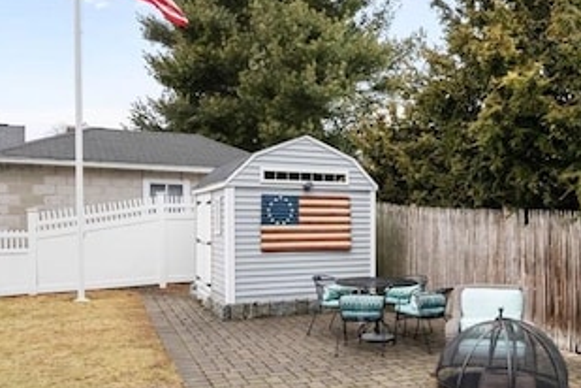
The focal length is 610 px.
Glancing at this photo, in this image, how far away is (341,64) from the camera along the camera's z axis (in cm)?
1791

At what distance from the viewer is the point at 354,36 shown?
60.2 ft

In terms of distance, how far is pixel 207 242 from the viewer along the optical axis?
35.8 feet

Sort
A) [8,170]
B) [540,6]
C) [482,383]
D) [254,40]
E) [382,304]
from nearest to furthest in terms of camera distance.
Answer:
1. [482,383]
2. [382,304]
3. [540,6]
4. [8,170]
5. [254,40]

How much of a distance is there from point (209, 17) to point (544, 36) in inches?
509

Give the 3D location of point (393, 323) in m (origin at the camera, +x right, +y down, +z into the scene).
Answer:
(1.57, 1.92, 9.08)

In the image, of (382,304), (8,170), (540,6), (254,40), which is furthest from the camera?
(254,40)

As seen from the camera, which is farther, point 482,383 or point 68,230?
point 68,230

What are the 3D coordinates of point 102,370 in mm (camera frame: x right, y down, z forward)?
(-1898, 1811, 6813)

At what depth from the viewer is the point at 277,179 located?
9758mm

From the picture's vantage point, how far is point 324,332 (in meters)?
8.45

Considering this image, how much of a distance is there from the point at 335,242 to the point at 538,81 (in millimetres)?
4351

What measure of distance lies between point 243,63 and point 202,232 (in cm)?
929

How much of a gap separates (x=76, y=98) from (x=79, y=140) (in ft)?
2.39

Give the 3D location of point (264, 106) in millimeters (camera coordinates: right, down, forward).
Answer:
(-725, -2678, 18742)

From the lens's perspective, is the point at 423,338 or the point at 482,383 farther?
the point at 423,338

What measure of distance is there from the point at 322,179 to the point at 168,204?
14.3ft

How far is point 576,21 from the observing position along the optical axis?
6.41 m

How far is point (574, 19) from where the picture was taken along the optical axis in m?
6.42

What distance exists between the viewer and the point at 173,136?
17.7m

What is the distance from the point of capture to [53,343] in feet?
26.8

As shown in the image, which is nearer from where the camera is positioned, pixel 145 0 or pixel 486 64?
pixel 486 64

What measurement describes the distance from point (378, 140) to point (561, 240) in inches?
206
